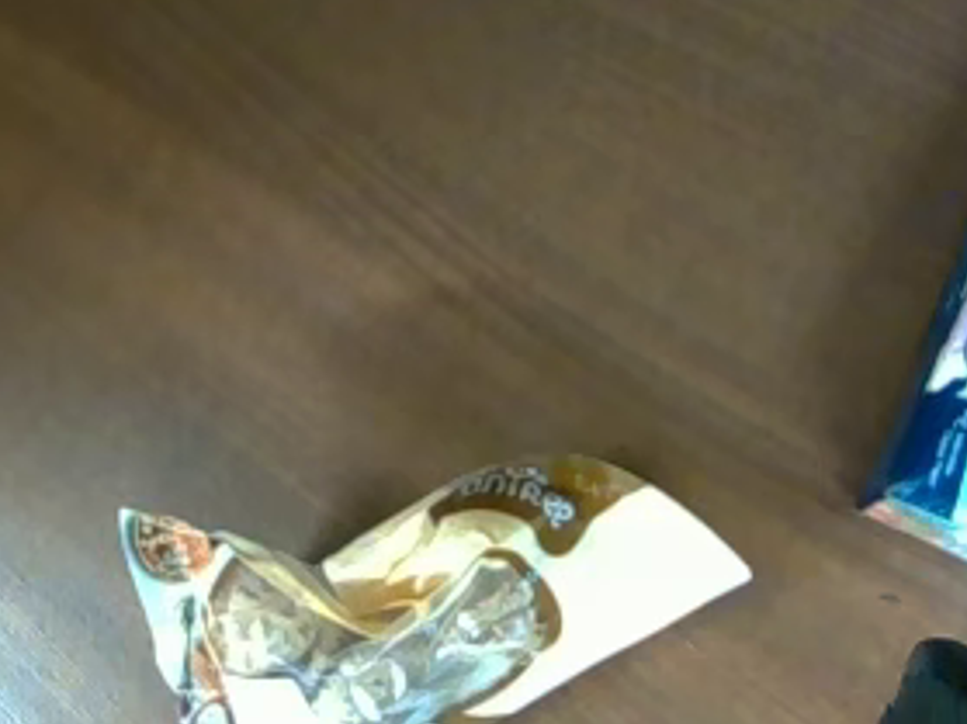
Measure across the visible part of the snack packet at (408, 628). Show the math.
True span ~ 19.9 cm
Opposite edges: (178, 696), (716, 538)
Span in pixels = sqrt((716 - 178)**2 + (696 - 538)**2) = 561 px
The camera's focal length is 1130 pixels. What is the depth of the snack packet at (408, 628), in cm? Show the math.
Distance = focal length * true span / span in pixels = 1130 * 19.9 / 561 = 40.1 cm
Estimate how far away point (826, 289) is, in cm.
43.7
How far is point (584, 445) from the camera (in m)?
0.440
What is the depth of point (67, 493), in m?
0.484
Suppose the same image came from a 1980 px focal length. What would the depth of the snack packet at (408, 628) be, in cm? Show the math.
Distance = focal length * true span / span in pixels = 1980 * 19.9 / 561 = 70.2 cm
